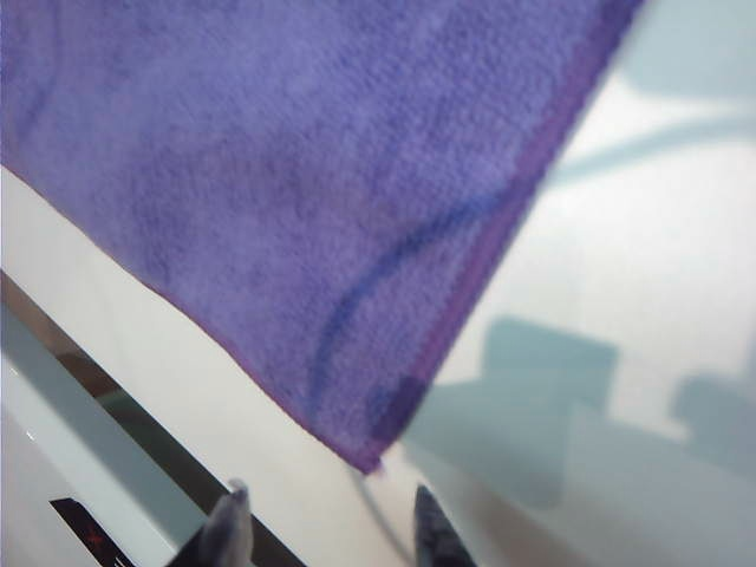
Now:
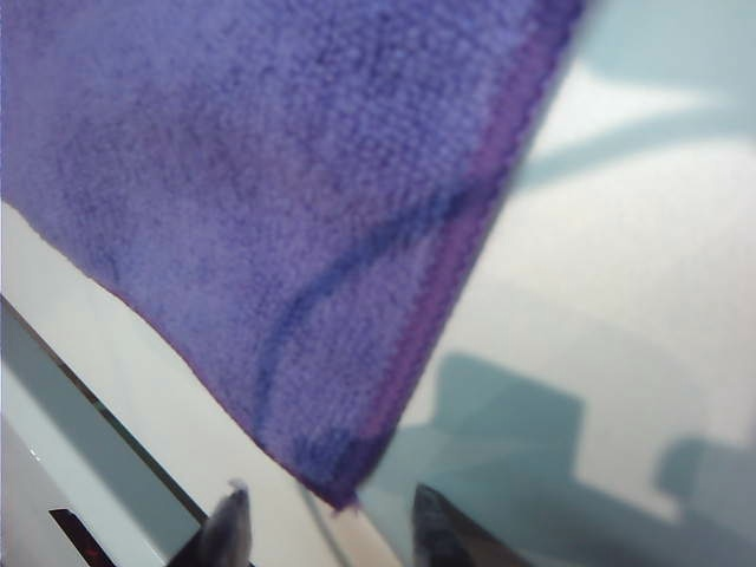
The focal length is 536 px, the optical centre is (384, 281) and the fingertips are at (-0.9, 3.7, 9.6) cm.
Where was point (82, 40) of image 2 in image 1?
[163, 83]
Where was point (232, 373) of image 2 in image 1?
[277, 361]
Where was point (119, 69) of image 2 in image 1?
[209, 112]
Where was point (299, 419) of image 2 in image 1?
[338, 397]
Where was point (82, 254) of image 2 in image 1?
[138, 260]
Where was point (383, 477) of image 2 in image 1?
[411, 440]
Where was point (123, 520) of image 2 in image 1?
[131, 507]
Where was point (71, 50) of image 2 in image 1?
[150, 89]
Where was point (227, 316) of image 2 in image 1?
[277, 313]
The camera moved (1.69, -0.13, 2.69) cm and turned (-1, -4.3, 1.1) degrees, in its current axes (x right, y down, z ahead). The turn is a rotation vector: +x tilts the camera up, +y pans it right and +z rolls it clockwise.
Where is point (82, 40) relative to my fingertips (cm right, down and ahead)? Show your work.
In image 1: (163, 83)
Lens distortion: small
Without the rotation = (163, 83) rotated by (1, 4.3, -1.1) degrees = (204, 82)
Disparity in x = 204 − 82 = 122 px
Pixels from centre = 204 − 384 = -180 px
Depth = (focal length × move right − pixels from centre × move ahead) ÷ disparity = (536 × 1.69 − (-180) × 2.69) ÷ 122 = (905.84 − (-484.2)) ÷ 122 = 1390.04 ÷ 122 = 11.4 cm
Right of the camera = (x − centre x) × depth ÷ focal length = (82 − 384) × 11.4 ÷ 536 = -6.4 cm
Down from the camera = (y − centre y) × depth ÷ focal length = (40 − 281) × 11.4 ÷ 536 = -5.1 cm
From the fingertips = (right, down, depth) − fingertips = (-6.4, -5.1, 11.4) − (-0.9, 3.7, 9.6) = (-5.5, -8.8, 1.8) cm
Is that point where the fingertips would close? no
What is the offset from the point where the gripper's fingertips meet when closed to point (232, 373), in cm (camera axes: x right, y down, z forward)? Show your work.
In image 1: (277, 361)
Lens distortion: small
Without the rotation = (277, 361) rotated by (1, 4.3, -1.1) degrees = (320, 352)
Disparity in x = 320 − 232 = 88 px
Pixels from centre = 320 − 384 = -64 px
Depth = (focal length × move right − pixels from centre × move ahead) ÷ disparity = (536 × 1.69 − (-64) × 2.69) ÷ 88 = (905.84 − (-172.16)) ÷ 88 = 1078 ÷ 88 = 12.2 cm
Right of the camera = (x − centre x) × depth ÷ focal length = (232 − 384) × 12.2 ÷ 536 = -3.5 cm
Down from the camera = (y − centre y) × depth ÷ focal length = (373 − 281) × 12.2 ÷ 536 = 2.1 cm
From the fingertips = (right, down, depth) − fingertips = (-3.5, 2.1, 12.2) − (-0.9, 3.7, 9.6) = (-2.6, -1.6, 2.6) cm
Is that point where the fingertips would close? no
